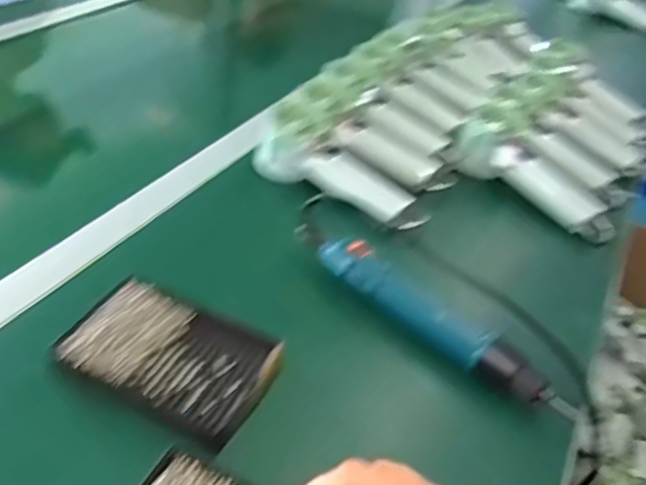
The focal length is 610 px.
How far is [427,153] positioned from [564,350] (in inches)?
12.11

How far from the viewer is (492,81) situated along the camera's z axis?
0.872 meters

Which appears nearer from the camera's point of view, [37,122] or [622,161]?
[622,161]

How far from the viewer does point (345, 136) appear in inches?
26.64

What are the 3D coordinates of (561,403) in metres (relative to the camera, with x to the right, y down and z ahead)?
(0.166, 0.112, 0.439)

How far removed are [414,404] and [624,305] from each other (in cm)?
99.7

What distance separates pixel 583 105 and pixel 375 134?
0.996 ft

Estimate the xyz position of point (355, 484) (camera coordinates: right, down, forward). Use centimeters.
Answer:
(1.3, 9.9, 25.1)

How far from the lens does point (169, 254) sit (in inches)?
22.01

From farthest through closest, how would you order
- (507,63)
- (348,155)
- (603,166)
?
1. (507,63)
2. (603,166)
3. (348,155)

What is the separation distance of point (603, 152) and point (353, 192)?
327 mm

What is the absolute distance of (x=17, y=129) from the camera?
1501 millimetres

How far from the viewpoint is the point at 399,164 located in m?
0.686

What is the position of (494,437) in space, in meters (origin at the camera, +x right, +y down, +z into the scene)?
(0.131, 0.150, 0.480)

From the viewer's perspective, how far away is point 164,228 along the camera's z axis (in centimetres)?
55.5

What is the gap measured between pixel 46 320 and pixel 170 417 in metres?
0.213

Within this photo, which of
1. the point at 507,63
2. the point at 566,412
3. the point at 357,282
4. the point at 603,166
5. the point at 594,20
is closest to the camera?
the point at 566,412

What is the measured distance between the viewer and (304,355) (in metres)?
0.541

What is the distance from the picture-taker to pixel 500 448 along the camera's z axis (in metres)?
0.479

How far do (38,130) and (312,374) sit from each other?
1304 mm

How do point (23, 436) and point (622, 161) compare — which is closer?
point (23, 436)

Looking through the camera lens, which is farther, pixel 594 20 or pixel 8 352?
pixel 594 20

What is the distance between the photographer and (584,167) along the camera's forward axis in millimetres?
710
